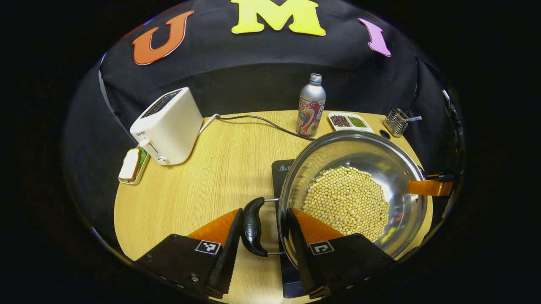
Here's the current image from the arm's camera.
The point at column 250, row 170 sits 28.9 cm from the camera.
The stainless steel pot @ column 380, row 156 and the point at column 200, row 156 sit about 40.4 cm from each other.
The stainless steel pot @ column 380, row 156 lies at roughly 18.3 cm from the camera.
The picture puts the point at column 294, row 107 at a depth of 52.7 cm.
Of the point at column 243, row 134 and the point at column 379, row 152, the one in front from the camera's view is the point at column 379, row 152.
